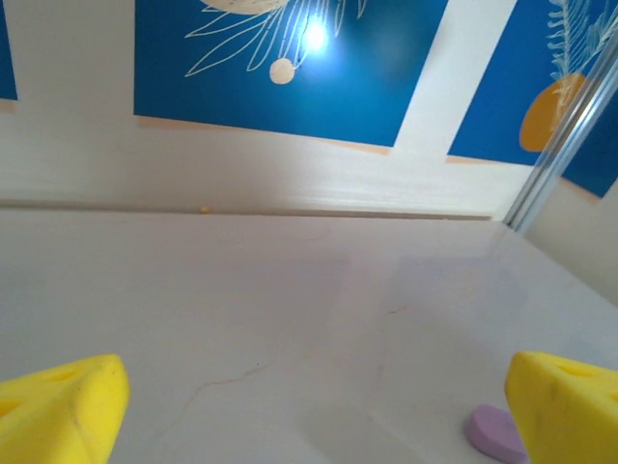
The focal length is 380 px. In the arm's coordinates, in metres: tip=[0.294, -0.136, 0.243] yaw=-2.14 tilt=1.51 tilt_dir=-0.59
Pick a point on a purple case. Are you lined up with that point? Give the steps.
Purple case: at (495, 432)
Going straight down, the gripper lands: below the picture
Offset right in the picture ≈ 0.226 m
Offset up in the picture ≈ 0.147 m
Picture right, in the arm's axes = (cos(yaw), sin(yaw)) = (cos(-2.14), sin(-2.14)) = (-0.539, -0.842)
Picture up, in the arm's axes = (-sin(yaw), cos(yaw)) = (0.842, -0.539)
Move = offset right × picture right + offset up × picture up = 0.226 × (-0.539, -0.842) + 0.147 × (0.842, -0.539) = (0.002, -0.270) m
New position = tip + move = (0.294, -0.136) + (0.002, -0.270) = (0.296, -0.406) m
Distance to move = √(0.002² + (-0.270)²) = 0.270 m
Lined up (within 0.02 m)? 0.270 ≥ 0.02, so no
